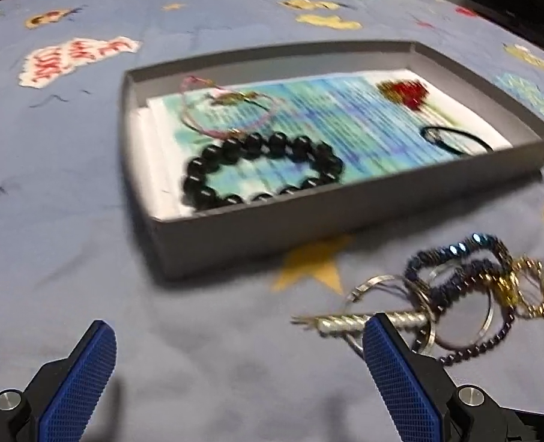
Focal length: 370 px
Question: What's the camera depth reading for point x=404, y=281?
Answer: 17.9 centimetres

Question: Quick one: point x=152, y=53 or the grey tray at pixel x=337, y=205, which is farther out from the camera?
Answer: Point x=152, y=53

Question: Point x=229, y=117 nearer to the lens than point x=273, y=311? (yes/no)
Answer: No

Question: distance the bed at pixel x=0, y=250 and the grey tray at pixel x=337, y=205
Answer: 17.1 centimetres

Question: Judge whether point x=382, y=409 lies more than 30 centimetres away from the camera. (yes/no)
Answer: No

